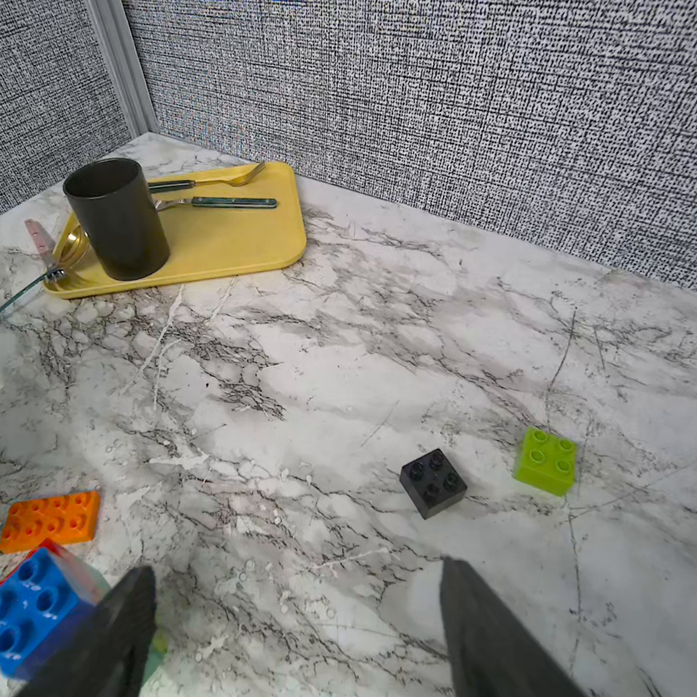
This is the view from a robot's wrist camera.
The in-plane displacement between the gripper axis and the black mug amounts to 19 cm left and 2 cm up.
The straight-line distance between the gripper tips and the lime brick is 25 cm.
The axial distance from the jaws to the black mug is 37 cm.
